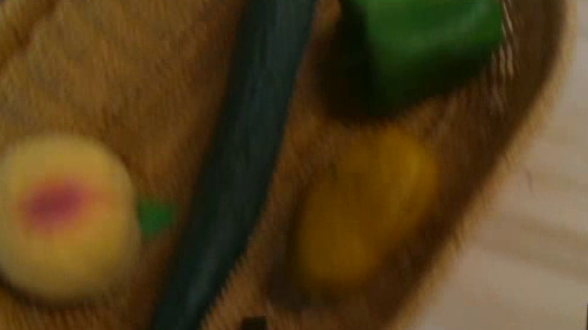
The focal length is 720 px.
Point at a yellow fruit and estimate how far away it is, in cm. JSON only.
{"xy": [365, 205], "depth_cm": 34.1}
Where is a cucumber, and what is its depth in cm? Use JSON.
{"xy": [239, 164], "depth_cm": 36.2}
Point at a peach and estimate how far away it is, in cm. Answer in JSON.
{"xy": [56, 216], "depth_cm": 35.1}
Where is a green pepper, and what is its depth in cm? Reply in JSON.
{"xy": [422, 24], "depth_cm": 36.8}
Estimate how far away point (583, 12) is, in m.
0.428
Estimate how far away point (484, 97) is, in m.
0.393
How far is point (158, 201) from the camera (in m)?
0.401
